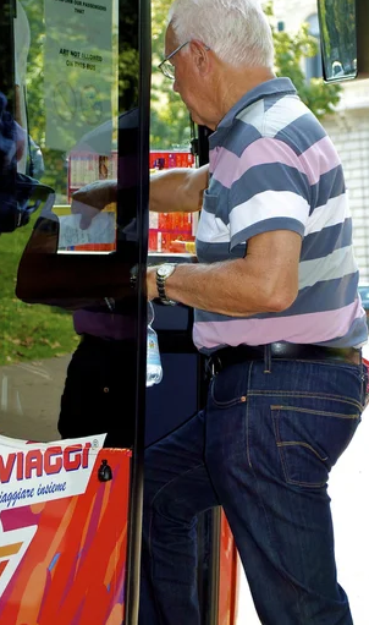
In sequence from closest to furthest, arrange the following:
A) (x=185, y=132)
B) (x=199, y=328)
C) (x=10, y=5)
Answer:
(x=10, y=5) < (x=199, y=328) < (x=185, y=132)

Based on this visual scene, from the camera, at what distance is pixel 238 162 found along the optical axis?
2.17 m

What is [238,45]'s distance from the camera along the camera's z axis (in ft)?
7.41

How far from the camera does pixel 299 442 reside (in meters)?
2.22

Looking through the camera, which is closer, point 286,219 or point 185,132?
point 286,219

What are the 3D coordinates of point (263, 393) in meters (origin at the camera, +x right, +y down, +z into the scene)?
(0.17, 0.17, 2.23)

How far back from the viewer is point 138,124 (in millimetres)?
2156

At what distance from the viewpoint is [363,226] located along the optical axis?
2843 cm

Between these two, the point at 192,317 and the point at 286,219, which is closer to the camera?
the point at 286,219

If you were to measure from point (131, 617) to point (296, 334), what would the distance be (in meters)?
0.69

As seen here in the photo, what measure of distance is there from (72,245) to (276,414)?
0.56m

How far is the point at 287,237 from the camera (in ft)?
6.89

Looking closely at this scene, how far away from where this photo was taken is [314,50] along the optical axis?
1955cm

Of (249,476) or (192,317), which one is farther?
(192,317)

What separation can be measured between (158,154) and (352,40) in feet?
2.04

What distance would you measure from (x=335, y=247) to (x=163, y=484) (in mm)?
737

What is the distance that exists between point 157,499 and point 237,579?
53cm

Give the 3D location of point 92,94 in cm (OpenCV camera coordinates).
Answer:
(-19, -44, 211)

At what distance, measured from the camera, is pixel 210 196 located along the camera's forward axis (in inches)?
90.3

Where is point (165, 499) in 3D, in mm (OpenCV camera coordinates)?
(-47, 461, 2561)

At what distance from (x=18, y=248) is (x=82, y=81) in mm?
373

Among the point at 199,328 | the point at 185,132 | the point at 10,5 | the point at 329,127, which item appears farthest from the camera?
the point at 329,127

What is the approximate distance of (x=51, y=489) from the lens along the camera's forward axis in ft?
6.64
